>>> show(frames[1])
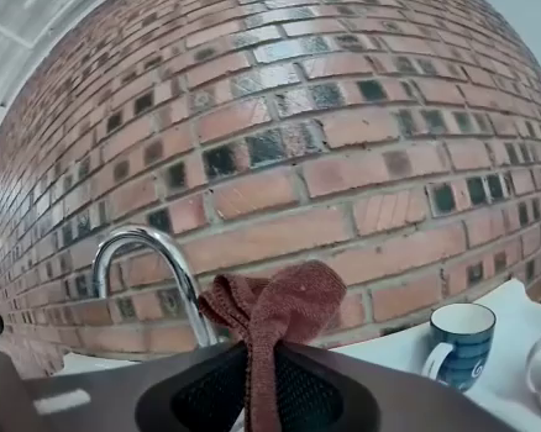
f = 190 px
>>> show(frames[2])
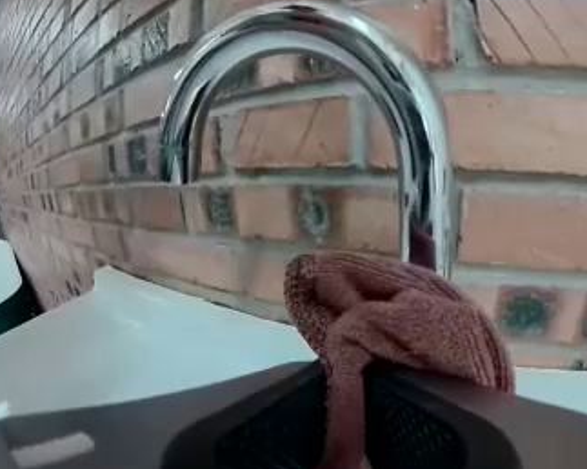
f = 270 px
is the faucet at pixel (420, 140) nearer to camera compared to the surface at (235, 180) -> Yes.
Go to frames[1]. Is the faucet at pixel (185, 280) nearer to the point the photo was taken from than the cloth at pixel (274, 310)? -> No.
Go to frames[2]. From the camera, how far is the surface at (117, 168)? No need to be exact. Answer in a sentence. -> It's about 353 mm away.
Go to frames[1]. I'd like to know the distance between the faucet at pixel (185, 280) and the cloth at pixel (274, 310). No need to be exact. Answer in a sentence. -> I get 115 mm.
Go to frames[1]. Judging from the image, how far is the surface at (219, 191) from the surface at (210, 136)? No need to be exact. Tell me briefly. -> Around 90 mm, point to point.
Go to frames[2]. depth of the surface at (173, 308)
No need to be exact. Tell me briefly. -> Roughly 329 mm.
